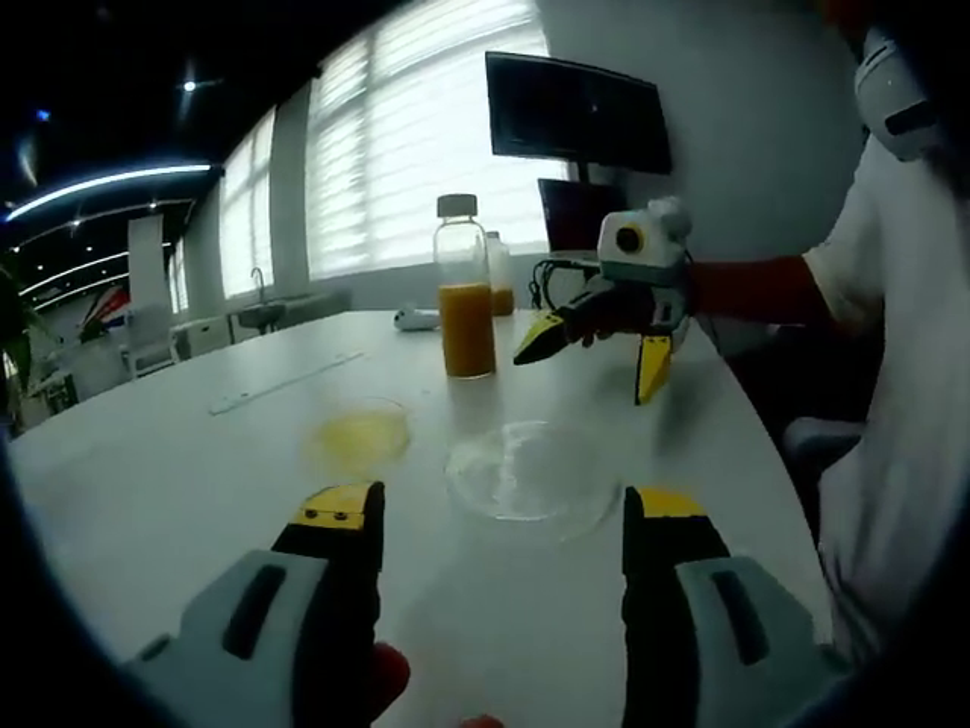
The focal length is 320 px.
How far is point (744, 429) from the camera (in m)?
0.20
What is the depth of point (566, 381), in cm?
36.1
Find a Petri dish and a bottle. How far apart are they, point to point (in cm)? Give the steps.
Petri dish: at (534, 481), depth ≈ 20.0 cm
Bottle: at (463, 284), depth ≈ 36.7 cm
Difference in the image plane ≈ 17.6 cm
Depth difference = 36.7 - 20.0 = 16.7 cm
Total distance = √(difference in the image plane² + depth difference²) = √(17.6² + 16.7²) = 24.3 cm
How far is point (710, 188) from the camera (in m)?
0.85
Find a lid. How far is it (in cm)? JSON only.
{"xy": [452, 205], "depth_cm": 34.1}
